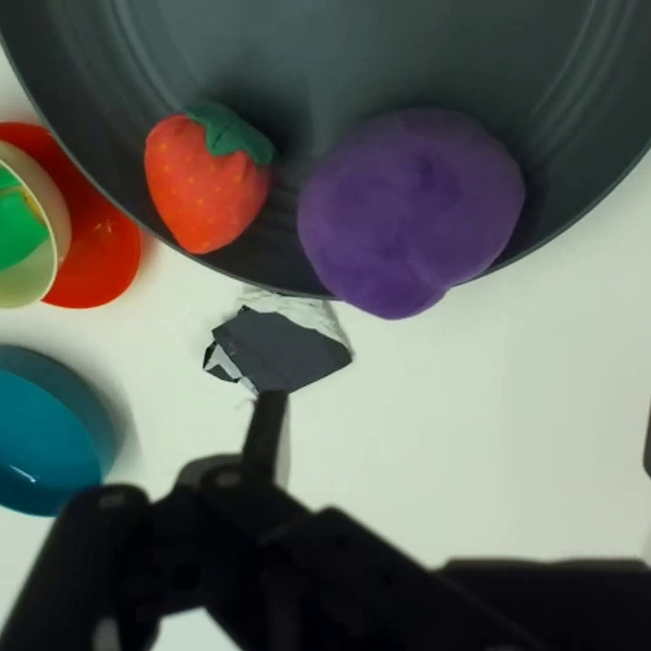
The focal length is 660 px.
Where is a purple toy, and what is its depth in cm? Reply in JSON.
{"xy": [408, 204], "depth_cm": 22.1}
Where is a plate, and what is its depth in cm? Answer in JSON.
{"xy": [425, 45], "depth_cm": 25.2}
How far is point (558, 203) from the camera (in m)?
0.249
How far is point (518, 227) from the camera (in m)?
0.258
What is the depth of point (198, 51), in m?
0.267
